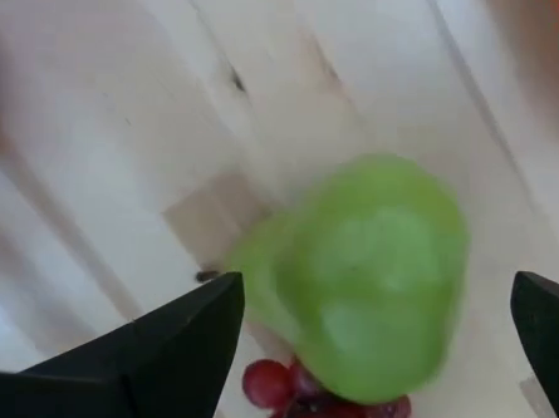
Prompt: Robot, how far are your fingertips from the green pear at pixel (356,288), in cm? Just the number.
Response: 0.6

